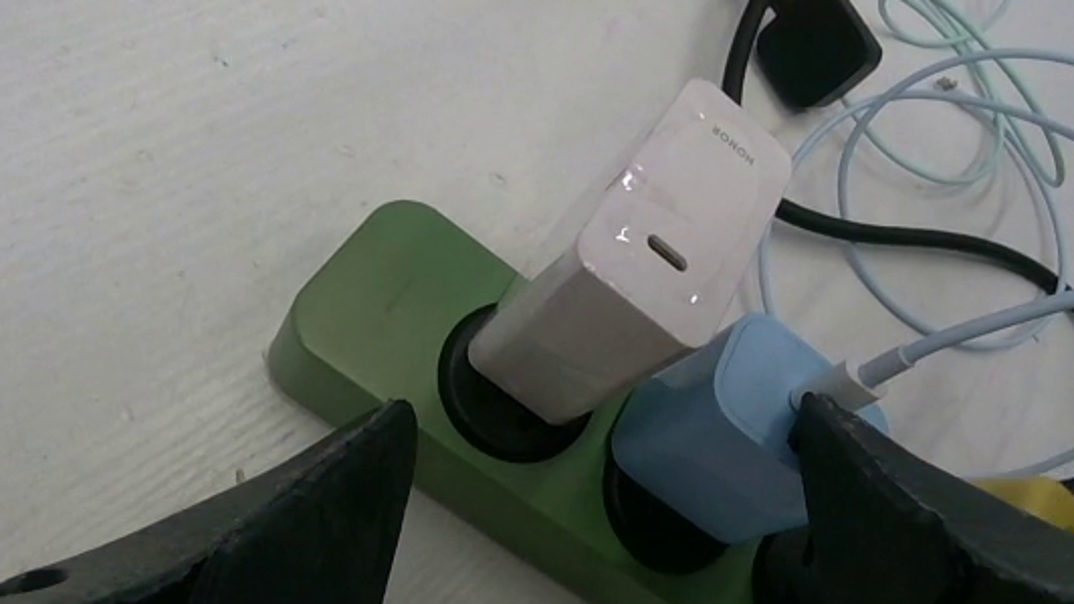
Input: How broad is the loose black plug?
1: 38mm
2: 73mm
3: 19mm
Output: 1
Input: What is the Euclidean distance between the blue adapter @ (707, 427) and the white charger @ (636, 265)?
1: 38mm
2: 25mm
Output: 1
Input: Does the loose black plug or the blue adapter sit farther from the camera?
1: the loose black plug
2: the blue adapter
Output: 1
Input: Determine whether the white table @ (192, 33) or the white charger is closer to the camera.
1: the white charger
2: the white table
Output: 1
